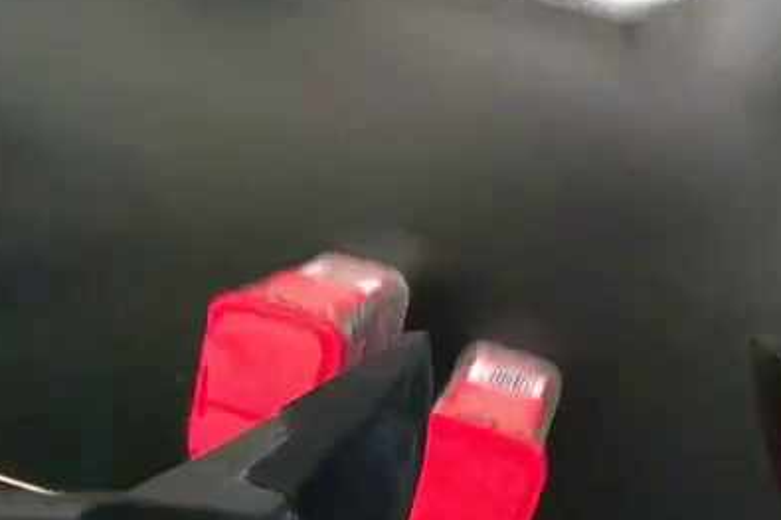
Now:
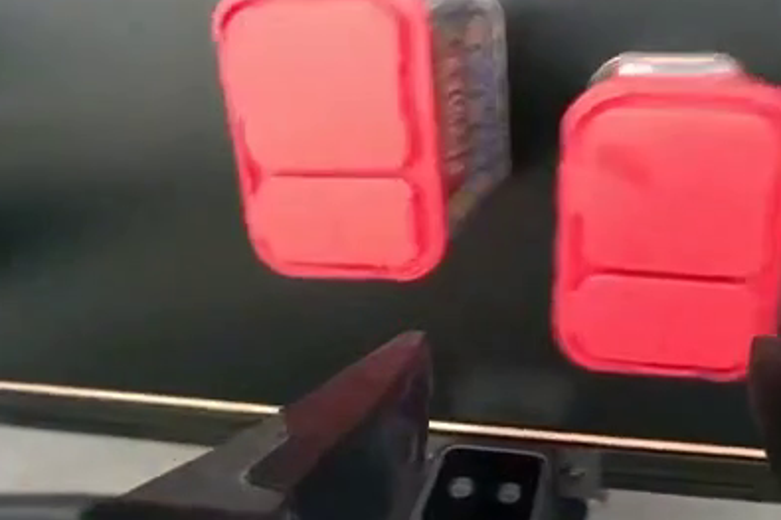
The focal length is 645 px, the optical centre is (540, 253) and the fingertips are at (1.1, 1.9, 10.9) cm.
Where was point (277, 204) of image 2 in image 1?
[212, 427]
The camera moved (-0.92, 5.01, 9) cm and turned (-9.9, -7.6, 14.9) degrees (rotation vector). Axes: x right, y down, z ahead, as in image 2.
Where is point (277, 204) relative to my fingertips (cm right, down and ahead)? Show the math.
Same point in image 1: (212, 427)
Lens distortion: small
With the camera's turn undone = (212, 427) rotated by (9.9, 7.6, -14.9) degrees = (359, 367)
Disparity in y = 367 - 204 = 163 px
Pixels from centre = 367 - 253 = 114 px
Depth = (focal length * move down - pixels from centre * move ahead) / disparity = (645 * 5.01 - 114 * 9) / 163 = (3231.45 - 1026) / 163 = 2205.45 / 163 = 13.5 cm
Right of the camera = (x - centre x) * depth / focal length = (277 - 540) * 13.5 / 645 = -5.5 cm
Down from the camera = (y - centre y) * depth / focal length = (204 - 253) * 13.5 / 645 = -1.0 cm
From the fingertips = (right, down, depth) - fingertips = (-5.5, -1.0, 13.5) - (1.1, 1.9, 10.9) = (-6.6, -2.9, 2.6) cm
If I closed now, would that point be between the fingertips? no
